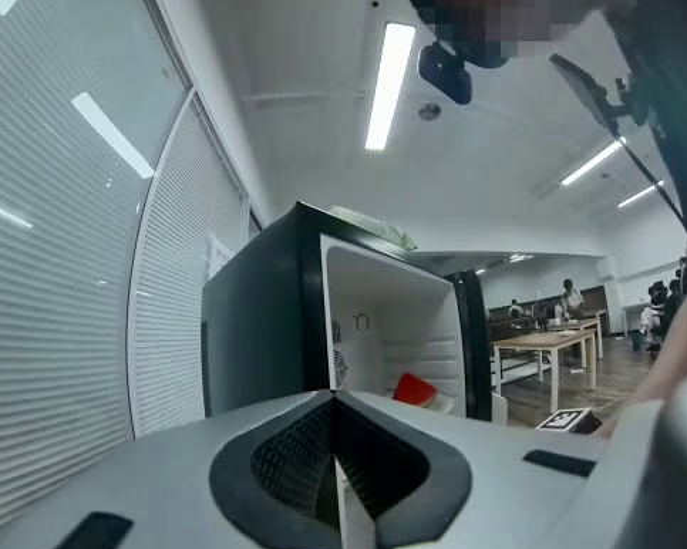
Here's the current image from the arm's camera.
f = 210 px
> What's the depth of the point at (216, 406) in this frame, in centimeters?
25.0 cm
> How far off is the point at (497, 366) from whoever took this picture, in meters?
2.574 m
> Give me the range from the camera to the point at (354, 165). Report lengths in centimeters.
297.6 cm
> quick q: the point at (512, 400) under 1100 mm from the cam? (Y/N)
N
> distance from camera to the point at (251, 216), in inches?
81.0 in
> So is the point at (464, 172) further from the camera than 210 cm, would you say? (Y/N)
Y
